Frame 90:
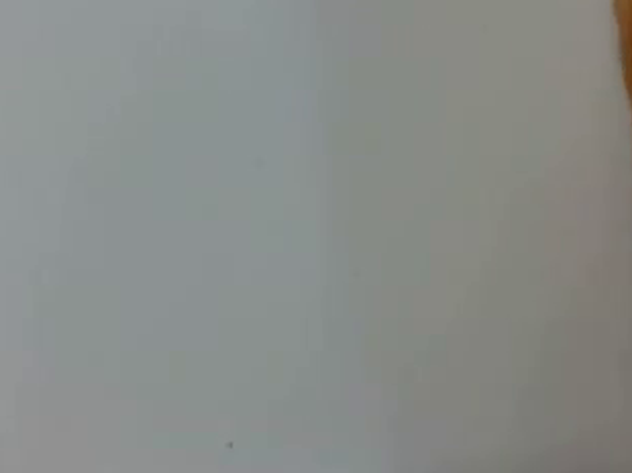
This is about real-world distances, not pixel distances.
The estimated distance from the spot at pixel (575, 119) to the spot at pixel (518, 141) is 0.009 m.
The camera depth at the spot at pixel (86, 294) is 0.154 m.
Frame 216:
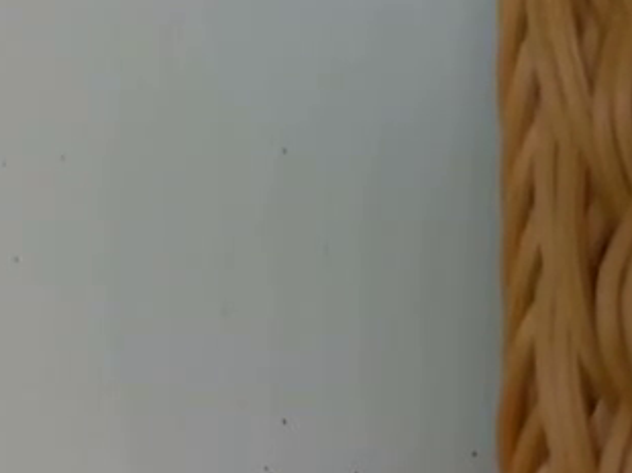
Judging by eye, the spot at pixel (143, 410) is 0.196 m from the camera.
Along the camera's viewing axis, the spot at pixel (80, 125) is 0.192 m out.
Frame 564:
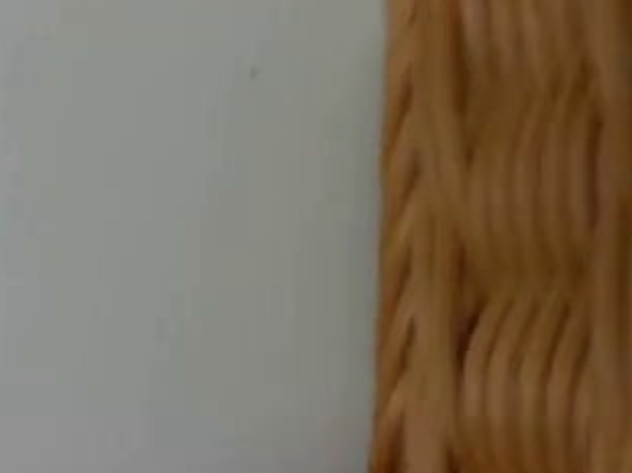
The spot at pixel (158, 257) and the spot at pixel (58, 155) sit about 0.015 m from each other.
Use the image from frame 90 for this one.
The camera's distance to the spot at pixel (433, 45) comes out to 0.170 m.
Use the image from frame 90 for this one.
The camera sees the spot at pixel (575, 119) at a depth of 0.175 m.
